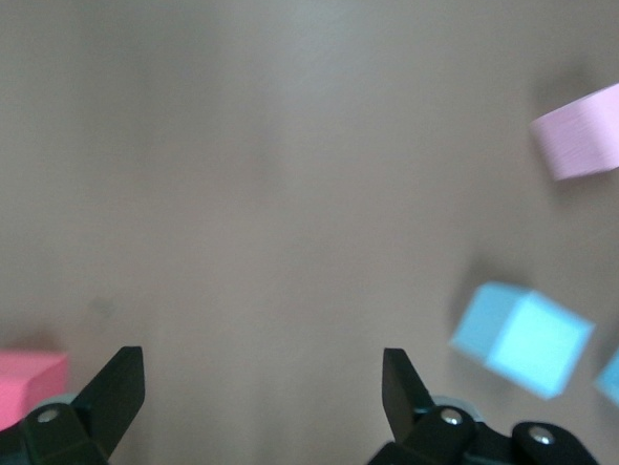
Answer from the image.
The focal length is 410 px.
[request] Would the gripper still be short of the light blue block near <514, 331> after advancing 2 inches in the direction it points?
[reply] Yes.
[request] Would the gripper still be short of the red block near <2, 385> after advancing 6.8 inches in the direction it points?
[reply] No.
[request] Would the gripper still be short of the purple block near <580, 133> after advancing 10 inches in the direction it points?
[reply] No.
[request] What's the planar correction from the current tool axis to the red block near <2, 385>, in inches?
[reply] The sideways and vertical offset from the gripper's axis to the red block near <2, 385> is 7.2 inches left and 2.4 inches down.
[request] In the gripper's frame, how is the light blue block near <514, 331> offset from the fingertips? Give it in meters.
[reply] Move the gripper 0.179 meters right, 0.035 meters down and 0.136 meters forward.
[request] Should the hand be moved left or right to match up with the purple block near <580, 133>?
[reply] The answer is right.
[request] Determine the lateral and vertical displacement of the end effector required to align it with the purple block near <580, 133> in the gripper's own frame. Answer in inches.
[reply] To center the purple block near <580, 133> on the tool axis, the gripper moves 9.9 inches right and 4.6 inches up.
